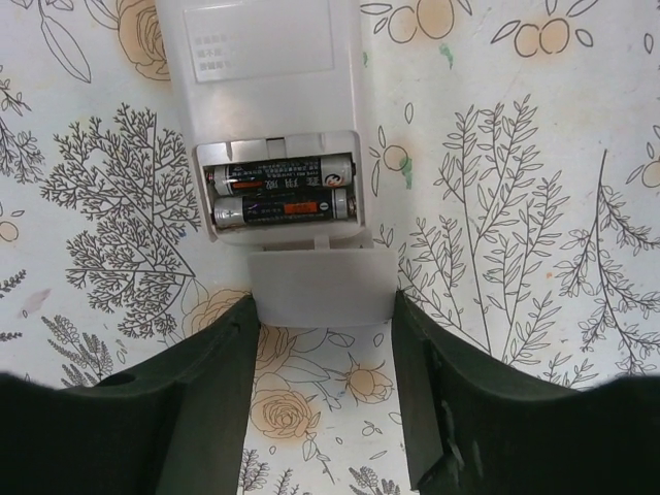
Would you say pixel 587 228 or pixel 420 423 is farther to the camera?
pixel 587 228

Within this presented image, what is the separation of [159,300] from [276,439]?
79mm

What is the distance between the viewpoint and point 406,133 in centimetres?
13.0

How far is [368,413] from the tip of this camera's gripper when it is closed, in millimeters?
55

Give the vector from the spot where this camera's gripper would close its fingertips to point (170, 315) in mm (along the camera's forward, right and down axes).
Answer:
(5, -60, 5)

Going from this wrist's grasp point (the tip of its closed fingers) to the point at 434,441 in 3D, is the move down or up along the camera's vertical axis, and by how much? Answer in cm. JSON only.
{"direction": "down", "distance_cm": 2.3}

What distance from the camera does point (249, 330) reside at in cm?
12.6

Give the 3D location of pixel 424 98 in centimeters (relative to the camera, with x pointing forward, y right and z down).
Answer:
(12.7, 2.9, -4.8)

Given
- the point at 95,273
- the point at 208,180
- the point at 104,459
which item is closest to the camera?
the point at 104,459

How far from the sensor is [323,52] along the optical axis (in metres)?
0.107

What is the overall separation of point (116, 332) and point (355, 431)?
0.106 metres

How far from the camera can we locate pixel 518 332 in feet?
0.509

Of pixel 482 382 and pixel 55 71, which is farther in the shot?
pixel 55 71

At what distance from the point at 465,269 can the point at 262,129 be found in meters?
0.086

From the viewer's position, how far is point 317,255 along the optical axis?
0.132 metres

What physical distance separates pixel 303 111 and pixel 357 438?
0.446ft

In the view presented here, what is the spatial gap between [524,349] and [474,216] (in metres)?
0.060

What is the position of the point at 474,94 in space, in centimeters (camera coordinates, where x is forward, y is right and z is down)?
(12.6, 4.5, -4.9)

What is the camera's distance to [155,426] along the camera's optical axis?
2.36 inches

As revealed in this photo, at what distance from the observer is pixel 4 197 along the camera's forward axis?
13.9 cm

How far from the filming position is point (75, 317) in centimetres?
15.6

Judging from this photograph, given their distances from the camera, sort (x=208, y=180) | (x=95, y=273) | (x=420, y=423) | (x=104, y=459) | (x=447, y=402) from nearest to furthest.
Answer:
(x=104, y=459) → (x=447, y=402) → (x=420, y=423) → (x=208, y=180) → (x=95, y=273)

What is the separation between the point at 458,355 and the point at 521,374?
0.049 ft

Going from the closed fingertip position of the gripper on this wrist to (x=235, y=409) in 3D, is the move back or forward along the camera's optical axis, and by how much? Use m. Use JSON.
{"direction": "back", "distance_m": 0.040}

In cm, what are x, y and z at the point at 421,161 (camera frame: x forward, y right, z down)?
(13.3, 3.0, -3.0)

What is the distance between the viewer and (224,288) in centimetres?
15.0

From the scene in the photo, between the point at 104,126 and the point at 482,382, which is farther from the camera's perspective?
the point at 104,126
